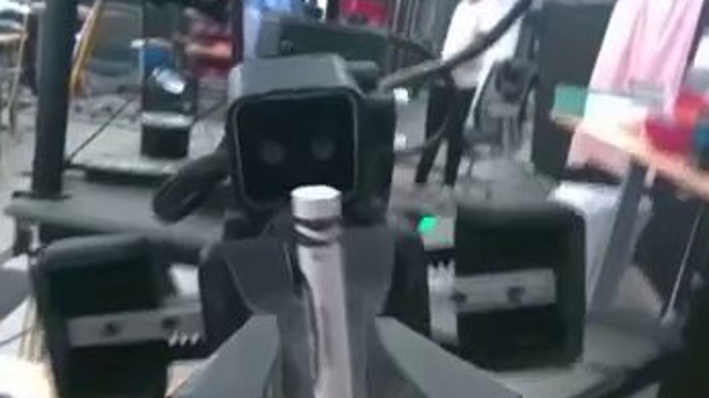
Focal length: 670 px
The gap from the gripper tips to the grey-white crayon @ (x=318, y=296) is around 2.9cm.
